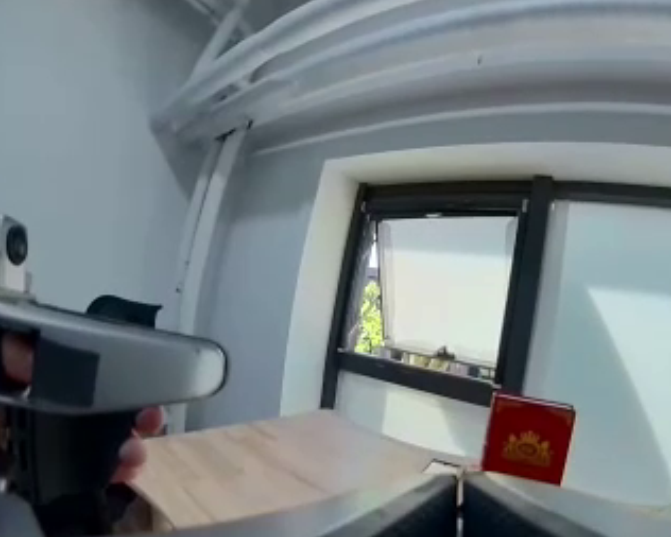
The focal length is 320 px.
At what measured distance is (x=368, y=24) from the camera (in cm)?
101.9

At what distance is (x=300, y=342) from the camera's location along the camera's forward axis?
4.852ft

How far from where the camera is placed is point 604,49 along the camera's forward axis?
0.637m

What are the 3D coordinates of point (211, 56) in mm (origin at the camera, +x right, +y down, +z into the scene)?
(-754, -1166, 1739)

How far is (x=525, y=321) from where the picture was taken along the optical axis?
39.90 inches

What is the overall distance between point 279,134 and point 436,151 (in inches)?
42.65

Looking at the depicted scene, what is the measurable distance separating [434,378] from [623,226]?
3.278ft

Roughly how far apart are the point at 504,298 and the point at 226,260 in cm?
155.2

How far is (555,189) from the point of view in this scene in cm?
106.4

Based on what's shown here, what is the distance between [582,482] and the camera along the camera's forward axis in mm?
778

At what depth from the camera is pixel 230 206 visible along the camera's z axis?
2.048 meters

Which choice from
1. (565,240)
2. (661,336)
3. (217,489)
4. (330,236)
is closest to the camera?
(217,489)

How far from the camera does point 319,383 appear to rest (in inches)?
61.16

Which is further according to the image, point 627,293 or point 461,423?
point 461,423

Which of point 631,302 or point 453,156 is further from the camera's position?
point 453,156

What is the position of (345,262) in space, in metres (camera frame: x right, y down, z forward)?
(0.046, -0.032, 1.651)

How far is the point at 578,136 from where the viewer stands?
2.592ft

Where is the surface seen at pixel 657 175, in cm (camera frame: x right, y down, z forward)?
(104.9, -38.2, 72.4)

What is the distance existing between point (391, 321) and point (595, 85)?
1.376 m

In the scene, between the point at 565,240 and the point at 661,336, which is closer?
the point at 661,336

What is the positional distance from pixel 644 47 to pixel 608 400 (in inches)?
46.95

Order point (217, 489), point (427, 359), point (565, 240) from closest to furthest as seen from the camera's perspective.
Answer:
point (217, 489)
point (565, 240)
point (427, 359)

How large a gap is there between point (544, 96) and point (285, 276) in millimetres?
1287
